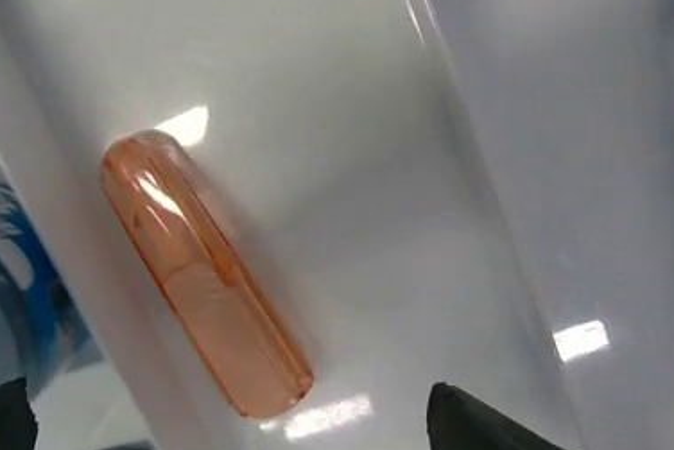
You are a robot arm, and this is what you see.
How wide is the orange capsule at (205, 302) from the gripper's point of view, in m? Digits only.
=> 0.023
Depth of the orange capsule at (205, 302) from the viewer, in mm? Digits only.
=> 193
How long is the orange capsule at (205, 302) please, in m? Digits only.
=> 0.088
